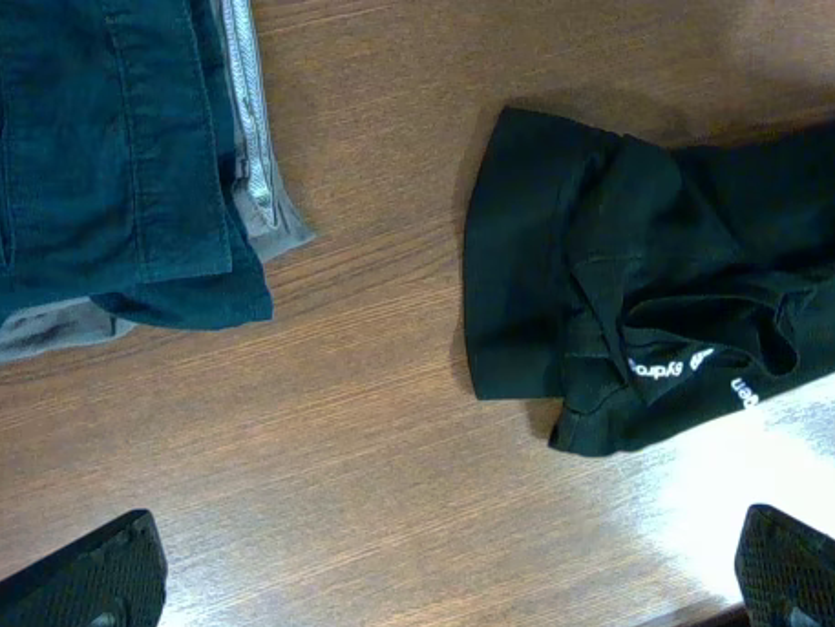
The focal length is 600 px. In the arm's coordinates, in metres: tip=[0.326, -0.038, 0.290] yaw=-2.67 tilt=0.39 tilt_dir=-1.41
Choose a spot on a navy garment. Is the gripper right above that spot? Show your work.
Navy garment: pixel (53, 163)
Spot straight below the gripper: (397, 339)
Gap right in the image ≈ -0.165 m
Gap up in the image ≈ 0.094 m
Image right, in the arm's axes = (cos(yaw), sin(yaw)) = (cos(-2.67), sin(-2.67)) = (-0.891, -0.454)
Image up, in the arm's axes = (-sin(yaw), cos(yaw)) = (0.454, -0.891)
Move = gap right × image right + gap up × image up = -0.165 × (-0.891, -0.454) + 0.094 × (0.454, -0.891) = (0.190, -0.009) m
Target = tip + move = (0.326, -0.038) + (0.190, -0.009) = (0.516, -0.047) m
Distance to move = √(0.190² + (-0.009)²) = 0.190 m
Lined up (within 0.02 m)? 0.190 ≥ 0.02, so no
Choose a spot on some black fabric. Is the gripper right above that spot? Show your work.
Black fabric: pixel (691, 275)
Spot straight below the gripper: (397, 339)
Gap right in the image ≈ 0.185 m
Gap up in the image ≈ 0.044 m
Image right, in the arm's axes = (cos(yaw), sin(yaw)) = (cos(-2.67), sin(-2.67)) = (-0.891, -0.454)
Image up, in the arm's axes = (-sin(yaw), cos(yaw)) = (0.454, -0.891)
Move = gap right × image right + gap up × image up = 0.185 × (-0.891, -0.454) + 0.044 × (0.454, -0.891) = (-0.145, -0.123) m
Target = tip + move = (0.326, -0.038) + (-0.145, -0.123) = (0.181, -0.161) m
Distance to move = √((-0.145)² + (-0.123)²) = 0.190 m
Lined up (within 0.02 m)? 0.190 ≥ 0.02, so no
